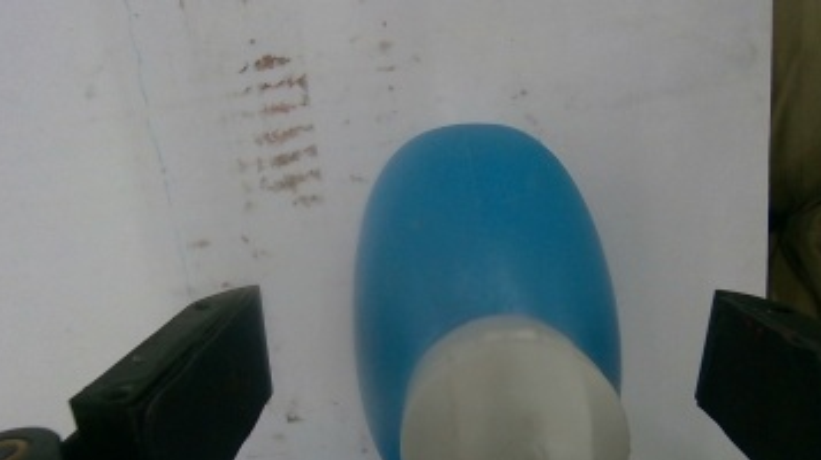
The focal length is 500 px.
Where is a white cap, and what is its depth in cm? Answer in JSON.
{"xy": [516, 428], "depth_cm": 6.2}
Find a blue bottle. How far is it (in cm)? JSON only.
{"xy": [488, 325], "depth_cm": 7.4}
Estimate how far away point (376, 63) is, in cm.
23.6
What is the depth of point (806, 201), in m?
0.372
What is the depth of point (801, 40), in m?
0.336
